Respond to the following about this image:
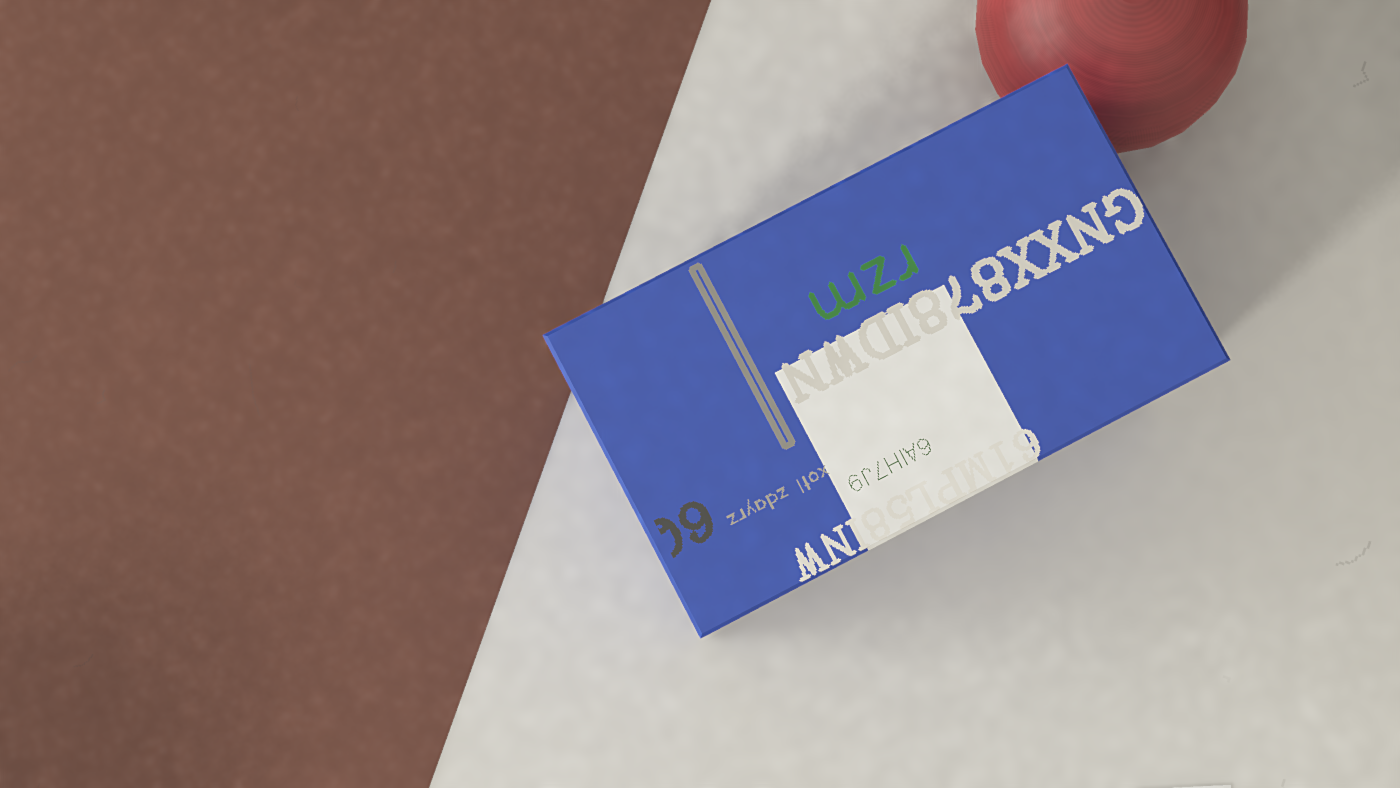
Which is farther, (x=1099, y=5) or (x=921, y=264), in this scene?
(x=1099, y=5)

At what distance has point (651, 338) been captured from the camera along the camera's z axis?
47.3cm

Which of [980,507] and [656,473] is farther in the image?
[980,507]

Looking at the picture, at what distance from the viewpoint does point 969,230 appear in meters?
0.475

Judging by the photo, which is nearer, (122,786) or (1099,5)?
(1099,5)

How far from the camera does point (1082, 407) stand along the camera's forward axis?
18.54 inches

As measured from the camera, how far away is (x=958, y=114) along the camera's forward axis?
565mm

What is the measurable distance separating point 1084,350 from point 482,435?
0.158 meters

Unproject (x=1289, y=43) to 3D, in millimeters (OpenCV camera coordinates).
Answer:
(145, -86, 567)

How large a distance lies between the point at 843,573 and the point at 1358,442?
0.422 feet

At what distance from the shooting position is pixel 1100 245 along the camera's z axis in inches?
18.67

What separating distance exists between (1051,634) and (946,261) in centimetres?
12.0

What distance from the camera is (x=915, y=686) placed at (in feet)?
1.808

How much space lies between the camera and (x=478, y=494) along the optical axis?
1.824ft

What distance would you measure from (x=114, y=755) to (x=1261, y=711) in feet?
0.899

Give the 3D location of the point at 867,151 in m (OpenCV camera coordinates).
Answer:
(0.041, -0.059, 0.565)

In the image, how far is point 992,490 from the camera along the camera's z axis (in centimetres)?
55.6

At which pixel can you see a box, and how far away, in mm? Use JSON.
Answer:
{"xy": [884, 350], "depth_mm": 472}
